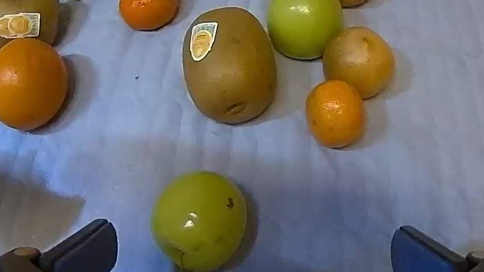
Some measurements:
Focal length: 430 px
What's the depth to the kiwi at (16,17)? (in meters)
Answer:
It's about 0.25 meters away.
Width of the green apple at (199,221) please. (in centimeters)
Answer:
Best guess: 4 centimeters.
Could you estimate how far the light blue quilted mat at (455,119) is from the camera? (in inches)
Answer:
10 inches.
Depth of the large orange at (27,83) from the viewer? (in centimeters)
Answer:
23 centimeters or so.
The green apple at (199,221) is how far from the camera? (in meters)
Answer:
Close to 0.19 meters.
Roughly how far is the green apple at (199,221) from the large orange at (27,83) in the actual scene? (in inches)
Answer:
About 5 inches apart.
